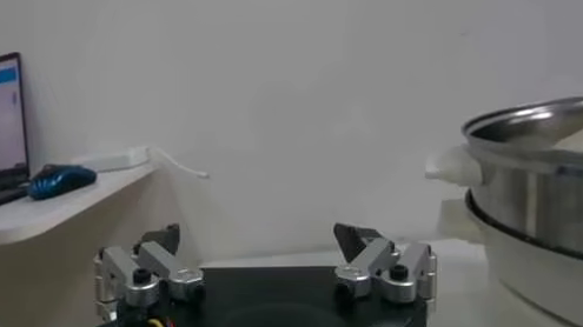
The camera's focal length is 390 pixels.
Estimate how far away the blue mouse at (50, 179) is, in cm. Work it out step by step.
True size ≈ 8.3 cm
Opposite edges: (27, 188), (89, 167)
Apparent size = √((89 - 27)² + (188 - 167)²) = 65 px
Depth = focal length × true size / apparent size = 390 × 8.3 / 65 = 49.8 cm
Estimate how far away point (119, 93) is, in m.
0.710
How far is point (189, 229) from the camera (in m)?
0.723
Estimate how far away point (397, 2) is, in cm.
60.2
